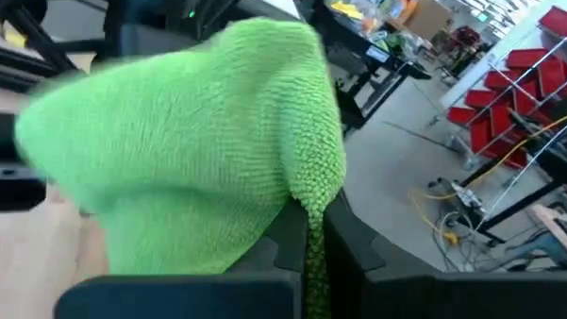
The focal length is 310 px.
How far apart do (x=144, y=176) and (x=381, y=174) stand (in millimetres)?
2826

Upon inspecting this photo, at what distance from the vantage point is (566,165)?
2034 millimetres

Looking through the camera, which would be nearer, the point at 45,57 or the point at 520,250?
the point at 45,57

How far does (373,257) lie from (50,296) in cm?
38.5

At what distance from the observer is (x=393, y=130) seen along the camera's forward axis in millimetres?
3714

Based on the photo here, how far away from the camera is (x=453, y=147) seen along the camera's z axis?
3937 mm

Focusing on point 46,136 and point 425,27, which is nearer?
point 46,136

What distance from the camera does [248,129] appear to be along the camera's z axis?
10.0 cm

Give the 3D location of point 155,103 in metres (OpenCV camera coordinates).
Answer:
(-0.044, -0.019, 0.104)

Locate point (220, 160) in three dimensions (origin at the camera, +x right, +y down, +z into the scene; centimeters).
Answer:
(-2.1, 0.0, 10.2)

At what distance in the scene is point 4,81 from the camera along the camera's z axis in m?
0.447

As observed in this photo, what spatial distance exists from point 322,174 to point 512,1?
456.5 centimetres

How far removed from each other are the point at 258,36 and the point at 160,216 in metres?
0.072

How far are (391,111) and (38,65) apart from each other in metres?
3.916

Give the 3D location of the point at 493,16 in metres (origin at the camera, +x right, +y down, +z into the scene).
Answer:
(2.437, -1.655, 3.517)

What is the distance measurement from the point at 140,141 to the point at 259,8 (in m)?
0.849

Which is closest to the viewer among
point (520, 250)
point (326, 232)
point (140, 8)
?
point (326, 232)

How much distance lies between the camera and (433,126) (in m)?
4.129

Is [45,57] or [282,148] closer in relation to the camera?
[282,148]

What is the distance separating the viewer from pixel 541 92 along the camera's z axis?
275.1cm

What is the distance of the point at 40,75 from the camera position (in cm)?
48.9

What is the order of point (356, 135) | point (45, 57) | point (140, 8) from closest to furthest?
1. point (140, 8)
2. point (45, 57)
3. point (356, 135)

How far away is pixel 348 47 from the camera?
2.412 m
